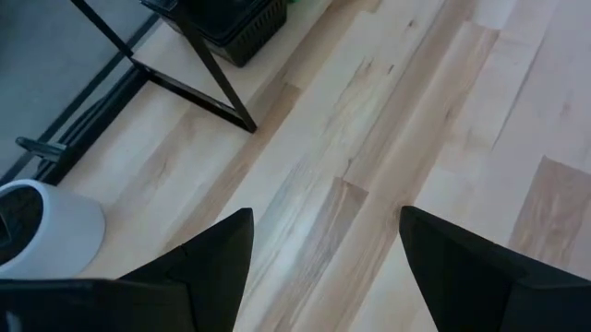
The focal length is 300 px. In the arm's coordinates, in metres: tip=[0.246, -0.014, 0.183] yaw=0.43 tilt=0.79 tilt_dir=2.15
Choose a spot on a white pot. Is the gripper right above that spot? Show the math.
White pot: at (60, 250)
Spot straight below the gripper: (340, 273)
Error right in the picture ≈ -0.283 m
Error up in the picture ≈ 0.022 m
Picture right, in the arm's axes = (cos(yaw), sin(yaw)) = (cos(0.43), sin(0.43)) = (0.909, 0.417)
Picture up, in the arm's axes = (-sin(yaw), cos(yaw)) = (-0.417, 0.909)
Move = error right · picture right + error up · picture up = -0.283 · (0.909, 0.417) + 0.022 · (-0.417, 0.909) = (-0.266, -0.098) m
Target = tip + move = (0.246, -0.014) + (-0.266, -0.098) = (-0.020, -0.112) m
Distance to move = √((-0.266)² + (-0.098)²) = 0.283 m
Lined up (within 0.02 m)? 0.283 ≥ 0.02, so no
